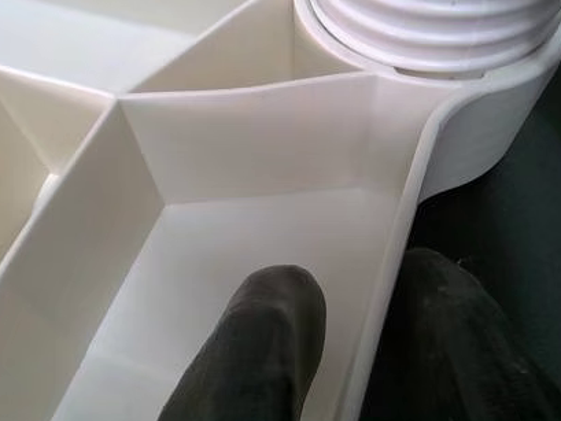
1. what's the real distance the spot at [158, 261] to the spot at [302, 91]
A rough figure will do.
5 cm
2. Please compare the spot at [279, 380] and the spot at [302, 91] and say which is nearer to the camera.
the spot at [279, 380]
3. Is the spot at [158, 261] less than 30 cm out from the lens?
yes
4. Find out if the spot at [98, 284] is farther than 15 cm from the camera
no
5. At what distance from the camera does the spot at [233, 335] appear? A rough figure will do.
7 cm
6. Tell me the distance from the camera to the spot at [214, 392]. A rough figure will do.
6 cm
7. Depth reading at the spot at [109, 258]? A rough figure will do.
12 cm
